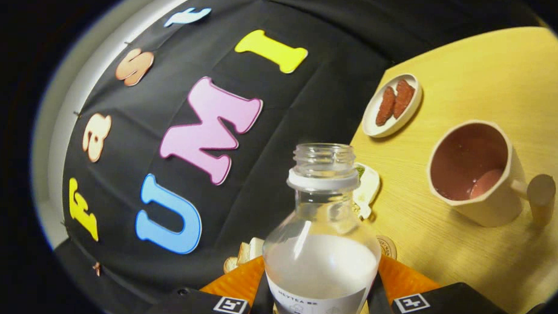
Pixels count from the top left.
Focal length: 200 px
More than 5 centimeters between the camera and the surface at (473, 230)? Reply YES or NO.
YES
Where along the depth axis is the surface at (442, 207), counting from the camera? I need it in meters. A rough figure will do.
It's about 0.18 meters away.
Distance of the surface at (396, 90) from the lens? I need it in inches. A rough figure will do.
It's roughly 17 inches from the lens.
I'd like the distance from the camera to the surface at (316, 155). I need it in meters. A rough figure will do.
It's 0.08 meters away.
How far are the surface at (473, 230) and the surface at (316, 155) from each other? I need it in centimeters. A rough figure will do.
Around 21 centimeters.
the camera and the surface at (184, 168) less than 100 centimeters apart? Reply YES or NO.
YES
